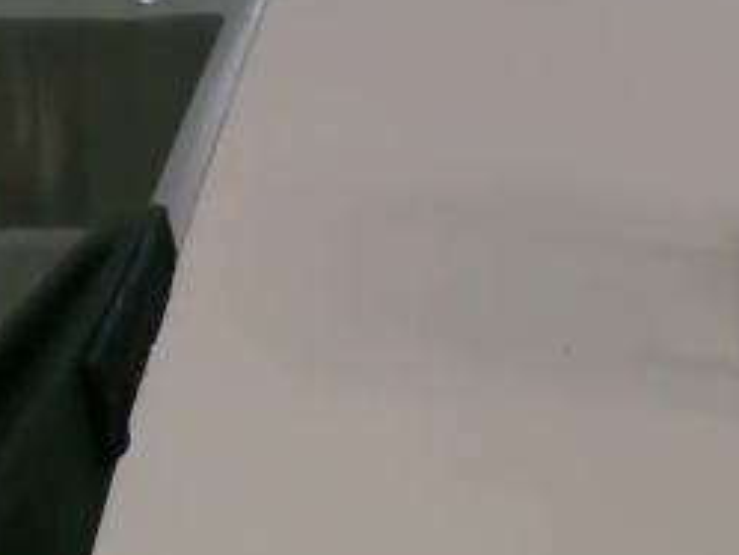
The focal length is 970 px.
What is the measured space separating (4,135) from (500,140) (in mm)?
378

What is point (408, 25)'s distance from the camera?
630 millimetres

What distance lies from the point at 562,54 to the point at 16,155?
0.395 meters

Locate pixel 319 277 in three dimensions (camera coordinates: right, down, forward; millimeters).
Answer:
(-23, 1, 457)

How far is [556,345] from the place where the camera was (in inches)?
16.24

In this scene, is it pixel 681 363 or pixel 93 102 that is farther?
pixel 93 102

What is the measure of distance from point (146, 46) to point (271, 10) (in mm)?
87

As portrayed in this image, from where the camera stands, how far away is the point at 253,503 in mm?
369

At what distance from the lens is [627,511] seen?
350mm

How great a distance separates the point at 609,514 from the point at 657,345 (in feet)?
0.294

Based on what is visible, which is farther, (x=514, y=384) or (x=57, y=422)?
(x=514, y=384)

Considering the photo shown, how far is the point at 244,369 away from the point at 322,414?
4.3 centimetres

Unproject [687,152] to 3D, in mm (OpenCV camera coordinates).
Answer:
(171, -67, 510)

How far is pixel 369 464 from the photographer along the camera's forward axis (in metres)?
0.377

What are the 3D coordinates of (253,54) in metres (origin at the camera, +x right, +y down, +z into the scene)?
(-0.072, -0.138, 0.616)

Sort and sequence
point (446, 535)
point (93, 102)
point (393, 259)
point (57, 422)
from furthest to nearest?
point (93, 102), point (393, 259), point (446, 535), point (57, 422)

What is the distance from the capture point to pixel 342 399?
40.2cm

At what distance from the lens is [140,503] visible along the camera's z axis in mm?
373

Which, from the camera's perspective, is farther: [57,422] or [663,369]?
[663,369]

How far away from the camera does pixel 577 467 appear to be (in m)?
0.366

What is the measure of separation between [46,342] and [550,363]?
322mm

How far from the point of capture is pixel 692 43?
0.595 metres

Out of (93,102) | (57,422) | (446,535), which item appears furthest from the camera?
(93,102)
